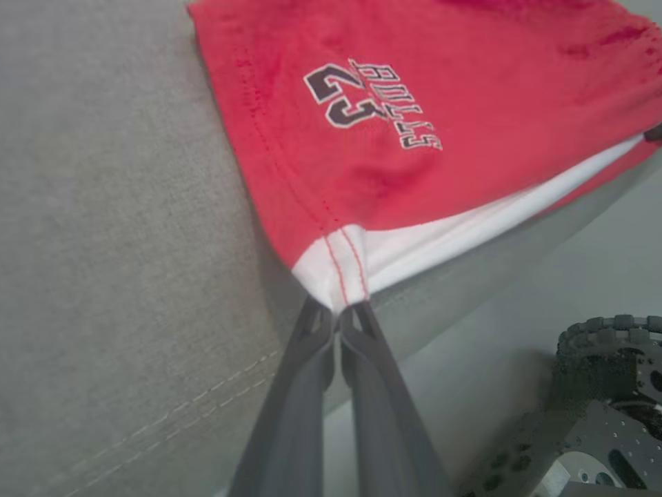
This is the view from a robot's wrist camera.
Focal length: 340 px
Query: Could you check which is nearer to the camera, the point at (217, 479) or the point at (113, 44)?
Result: point at (217, 479)
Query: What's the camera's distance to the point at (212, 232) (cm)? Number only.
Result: 12
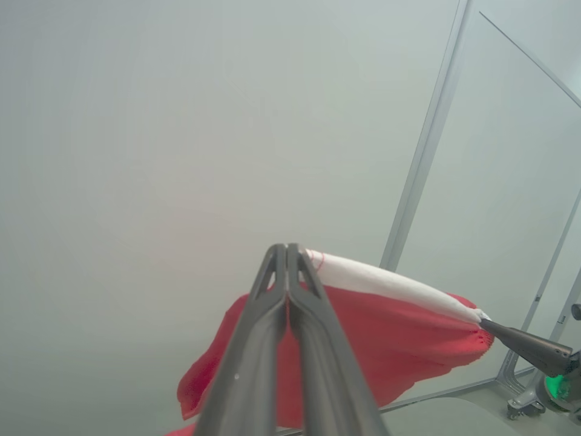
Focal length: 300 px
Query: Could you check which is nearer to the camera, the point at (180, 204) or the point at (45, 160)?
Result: point at (45, 160)
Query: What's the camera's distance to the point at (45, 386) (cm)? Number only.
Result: 48
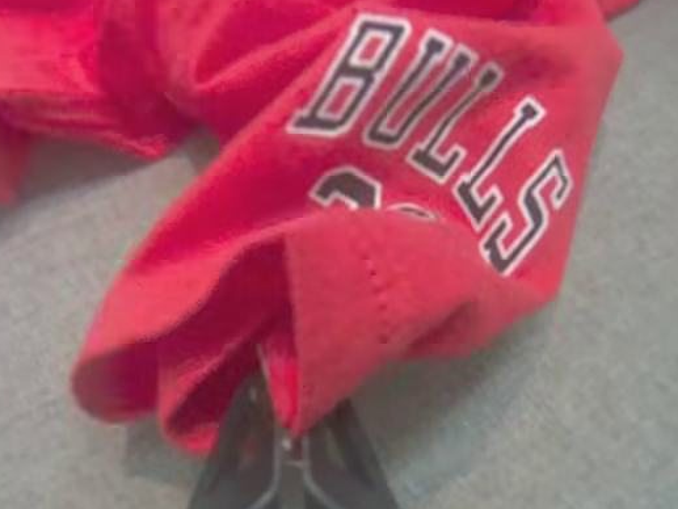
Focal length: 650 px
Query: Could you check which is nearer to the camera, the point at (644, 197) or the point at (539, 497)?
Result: point at (539, 497)
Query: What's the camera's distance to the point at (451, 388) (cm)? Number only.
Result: 14
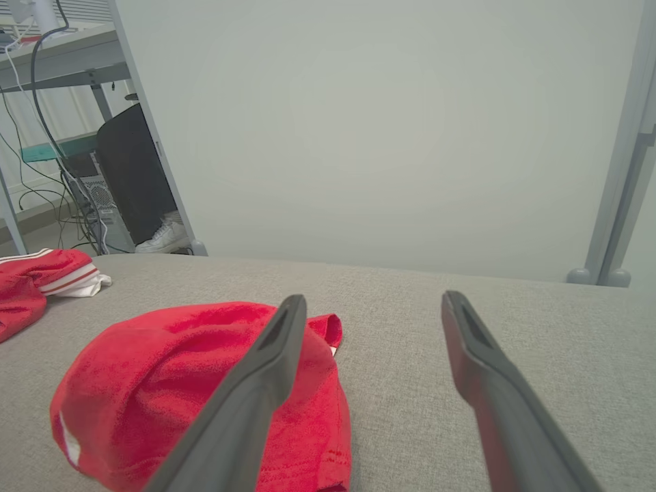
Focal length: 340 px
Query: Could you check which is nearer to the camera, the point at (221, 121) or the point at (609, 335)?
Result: point at (609, 335)
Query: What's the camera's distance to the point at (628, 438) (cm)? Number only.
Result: 19
